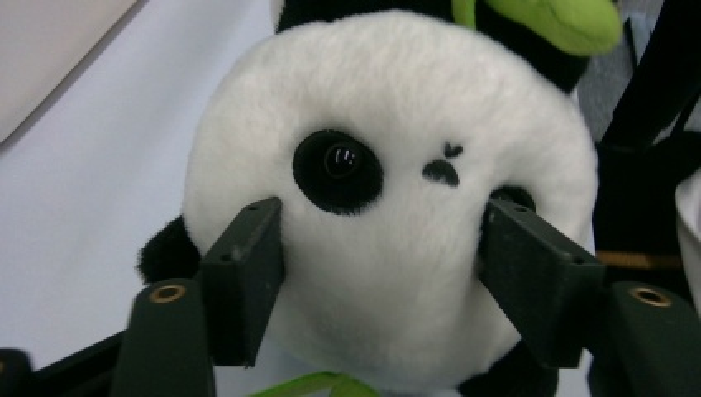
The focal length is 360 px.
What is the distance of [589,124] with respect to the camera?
1062 millimetres

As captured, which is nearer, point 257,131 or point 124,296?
point 257,131

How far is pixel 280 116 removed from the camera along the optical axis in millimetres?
93

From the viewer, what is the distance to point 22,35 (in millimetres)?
206

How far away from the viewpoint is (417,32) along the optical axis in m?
0.10

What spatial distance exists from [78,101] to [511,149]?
272mm

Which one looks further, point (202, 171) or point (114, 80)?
point (114, 80)

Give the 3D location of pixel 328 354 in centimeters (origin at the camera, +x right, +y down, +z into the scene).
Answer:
(-0.6, 4.4, 10.0)

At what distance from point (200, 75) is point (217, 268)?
8.64 inches

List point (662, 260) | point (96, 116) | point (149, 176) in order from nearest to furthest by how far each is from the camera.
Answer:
1. point (149, 176)
2. point (96, 116)
3. point (662, 260)

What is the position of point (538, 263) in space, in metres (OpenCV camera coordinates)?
(0.037, 0.013, 0.071)

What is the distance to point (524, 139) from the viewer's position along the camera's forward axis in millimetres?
88

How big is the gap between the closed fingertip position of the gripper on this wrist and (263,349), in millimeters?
95

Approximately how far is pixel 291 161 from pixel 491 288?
6.0 centimetres

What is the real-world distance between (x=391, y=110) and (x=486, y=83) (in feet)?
0.09

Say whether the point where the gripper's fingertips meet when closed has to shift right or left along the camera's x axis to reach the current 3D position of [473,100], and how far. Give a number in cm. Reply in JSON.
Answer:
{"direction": "right", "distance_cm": 2.0}

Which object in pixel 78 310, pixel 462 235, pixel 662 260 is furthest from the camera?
pixel 662 260

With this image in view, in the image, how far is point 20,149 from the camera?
221 mm

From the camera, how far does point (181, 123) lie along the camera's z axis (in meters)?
0.23

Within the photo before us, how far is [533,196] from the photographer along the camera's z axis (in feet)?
0.31

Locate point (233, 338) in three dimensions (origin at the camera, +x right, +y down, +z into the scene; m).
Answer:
(-0.022, 0.026, 0.067)

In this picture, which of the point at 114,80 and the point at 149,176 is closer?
the point at 149,176

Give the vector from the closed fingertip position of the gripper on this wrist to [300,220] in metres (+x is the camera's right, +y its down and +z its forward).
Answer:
(-0.023, -0.002, -0.019)

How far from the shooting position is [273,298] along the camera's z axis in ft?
0.28

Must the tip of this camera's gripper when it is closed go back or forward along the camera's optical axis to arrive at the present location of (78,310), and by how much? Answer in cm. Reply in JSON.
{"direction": "forward", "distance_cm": 6.2}

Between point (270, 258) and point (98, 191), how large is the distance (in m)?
0.18

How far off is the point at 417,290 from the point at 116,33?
0.30 meters
